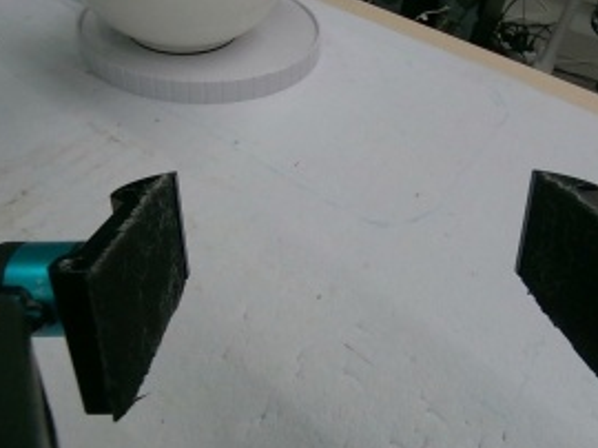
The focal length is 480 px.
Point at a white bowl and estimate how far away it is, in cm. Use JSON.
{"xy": [182, 5], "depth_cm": 26.5}
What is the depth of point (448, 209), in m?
0.25
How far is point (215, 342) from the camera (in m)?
0.19
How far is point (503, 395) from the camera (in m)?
0.18
